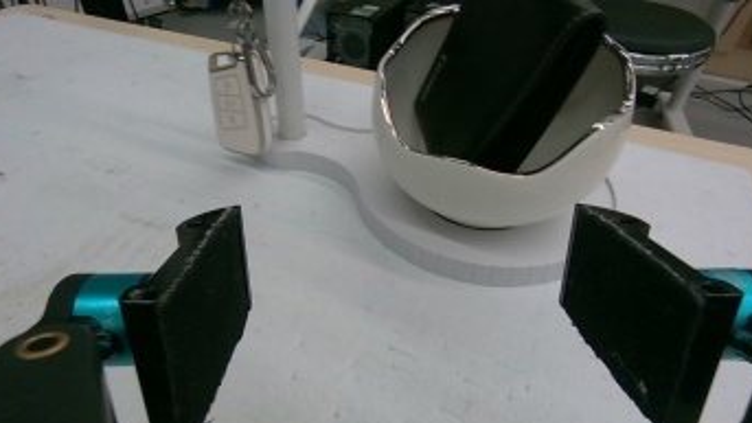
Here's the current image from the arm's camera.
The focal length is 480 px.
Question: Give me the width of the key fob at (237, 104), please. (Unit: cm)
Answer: Close to 3.4 centimeters.

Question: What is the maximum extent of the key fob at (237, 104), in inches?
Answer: I'd guess 2.4 inches.

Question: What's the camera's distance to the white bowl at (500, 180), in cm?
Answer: 22.1 centimeters from the camera.

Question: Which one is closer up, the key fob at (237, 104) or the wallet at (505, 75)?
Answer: The wallet is nearer.

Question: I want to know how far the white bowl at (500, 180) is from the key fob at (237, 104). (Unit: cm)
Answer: My estimate is 17.8 centimeters.

